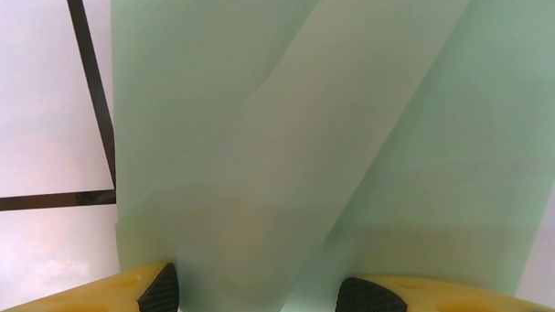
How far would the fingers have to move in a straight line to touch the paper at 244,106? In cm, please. 4.8 centimetres away.
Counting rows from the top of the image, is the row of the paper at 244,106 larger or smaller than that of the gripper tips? The row number is smaller for the paper at 244,106.
